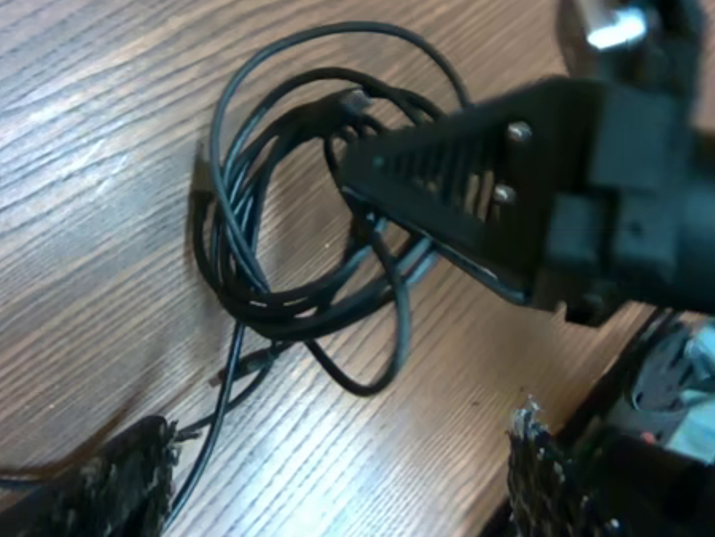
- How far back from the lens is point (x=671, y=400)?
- 422 millimeters
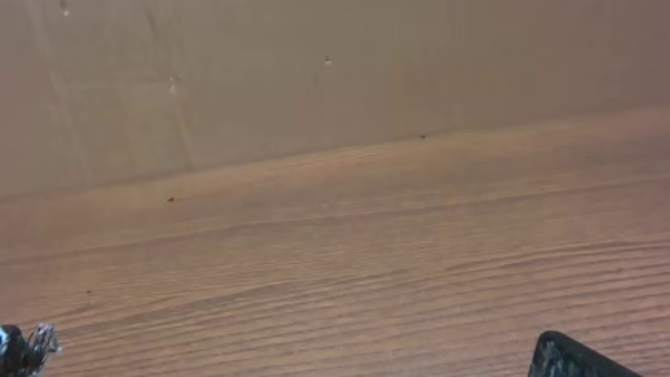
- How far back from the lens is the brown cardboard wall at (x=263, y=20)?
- 562 millimeters
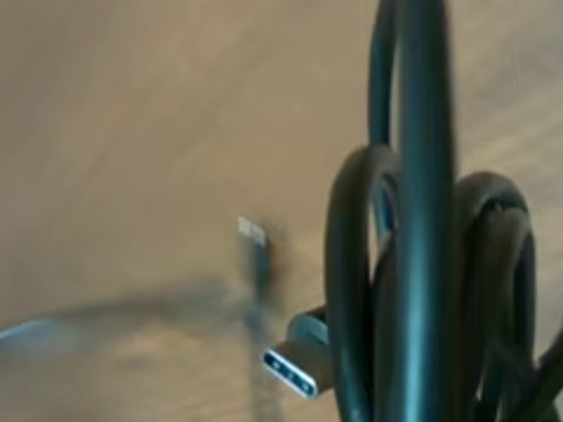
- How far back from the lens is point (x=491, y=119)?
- 231 millimeters
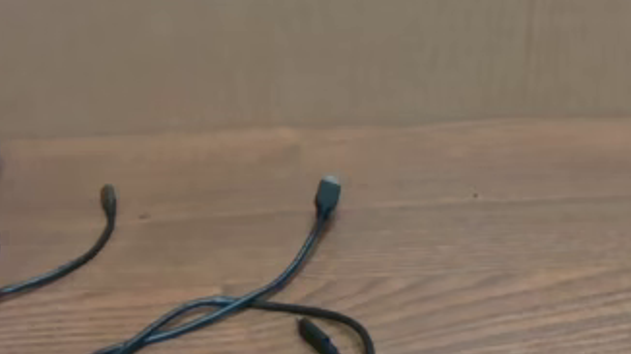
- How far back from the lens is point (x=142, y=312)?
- 394 millimeters
